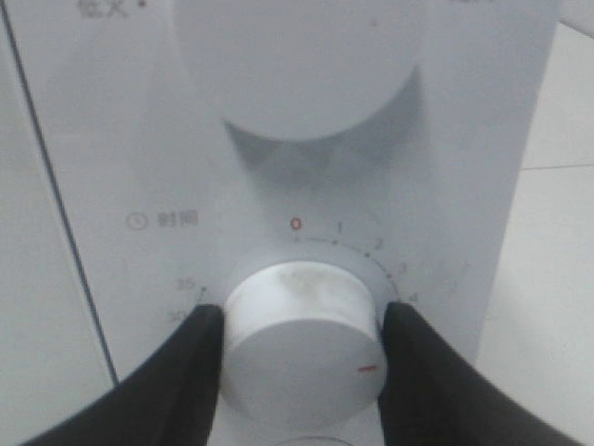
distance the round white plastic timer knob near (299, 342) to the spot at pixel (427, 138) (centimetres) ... 4.7
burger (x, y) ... Not found
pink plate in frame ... No
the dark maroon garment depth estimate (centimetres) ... Not in frame
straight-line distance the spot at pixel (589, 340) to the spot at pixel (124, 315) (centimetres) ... 23.3
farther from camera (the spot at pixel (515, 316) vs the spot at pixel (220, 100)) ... spot at pixel (515, 316)
